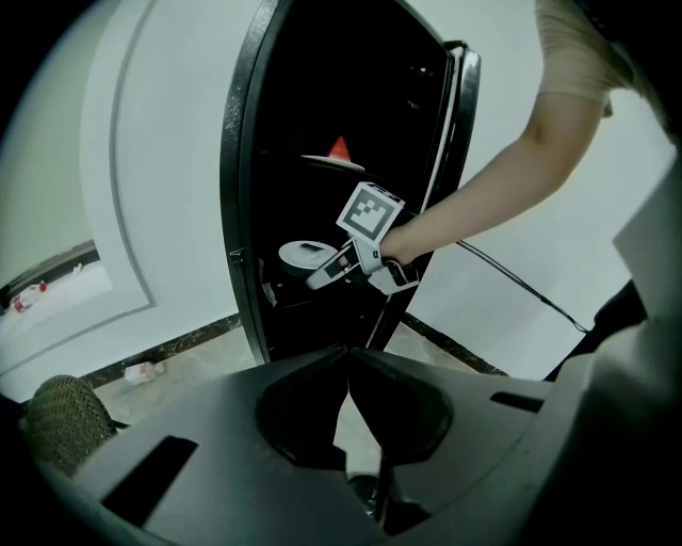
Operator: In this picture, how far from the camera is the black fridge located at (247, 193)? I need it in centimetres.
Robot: 15.3
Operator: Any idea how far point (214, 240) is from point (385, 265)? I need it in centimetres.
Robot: 51.5
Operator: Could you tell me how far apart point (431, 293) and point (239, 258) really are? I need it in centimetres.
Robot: 80.6
